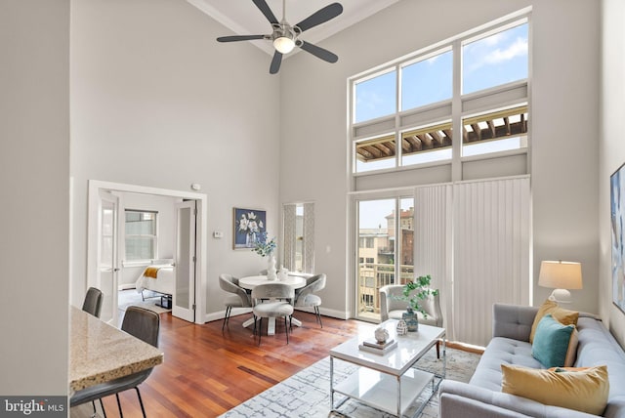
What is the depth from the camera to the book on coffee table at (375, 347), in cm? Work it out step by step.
Edges: (358, 347), (397, 346)
True span across the line of sight ≈ 32.7 cm
Apparent span = √((397 − 358)² + (347 − 346)²) = 39 px
Focal length ≈ 310 px
Depth = focal length × true span ÷ apparent span = 310 × 32.7 ÷ 39 = 259.9 cm
